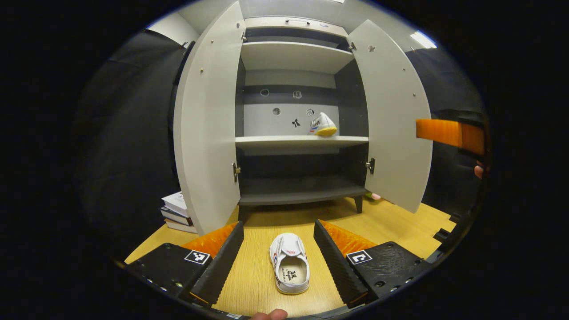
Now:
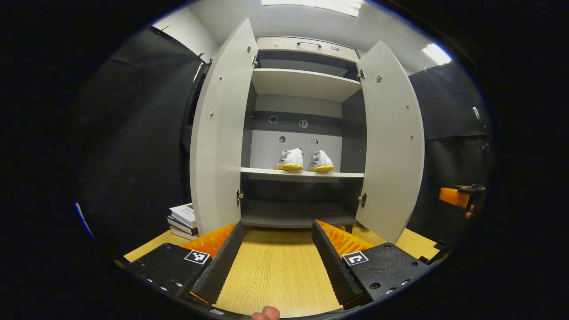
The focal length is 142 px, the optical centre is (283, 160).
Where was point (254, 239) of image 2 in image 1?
[257, 222]
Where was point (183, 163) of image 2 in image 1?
[171, 149]
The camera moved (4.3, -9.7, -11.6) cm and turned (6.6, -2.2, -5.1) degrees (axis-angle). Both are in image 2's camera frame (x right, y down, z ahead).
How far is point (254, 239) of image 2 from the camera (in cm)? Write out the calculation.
Same point in image 1: (257, 222)
Lens distortion: too large to triangulate
Depth by eye ≈ 54.1 cm
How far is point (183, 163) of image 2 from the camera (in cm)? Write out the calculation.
Same point in image 1: (171, 149)
Lens distortion: too large to triangulate
Depth by eye ≈ 93.7 cm
